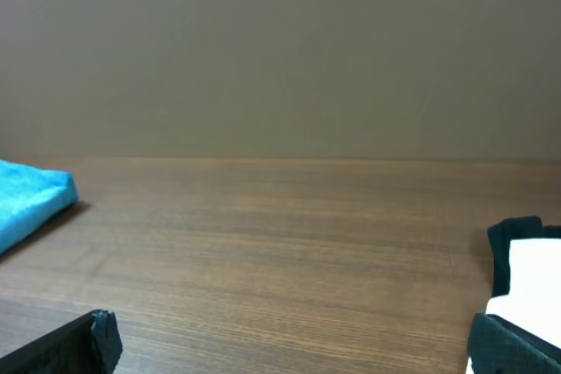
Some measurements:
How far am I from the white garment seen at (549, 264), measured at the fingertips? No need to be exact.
About 30 centimetres from the white garment seen at (549, 264).
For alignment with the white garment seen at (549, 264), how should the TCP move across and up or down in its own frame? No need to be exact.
The sideways and vertical offset from the gripper's axis to the white garment seen at (549, 264) is 21 centimetres right and 11 centimetres down.
